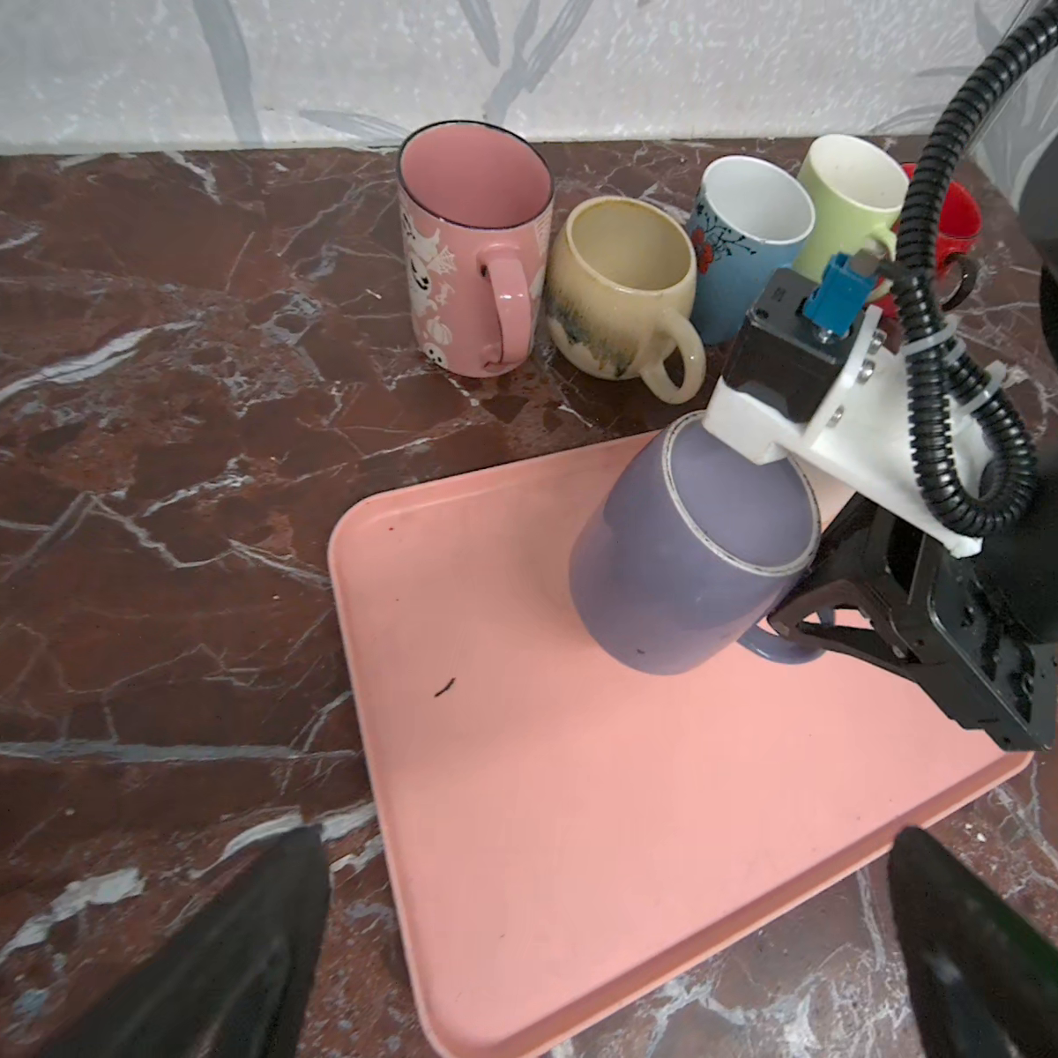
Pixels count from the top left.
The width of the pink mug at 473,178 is 81 millimeters.
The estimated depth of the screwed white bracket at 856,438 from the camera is 180 millimeters.
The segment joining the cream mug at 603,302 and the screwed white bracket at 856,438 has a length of 226 millimeters.
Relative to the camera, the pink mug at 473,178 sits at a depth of 366 millimeters.
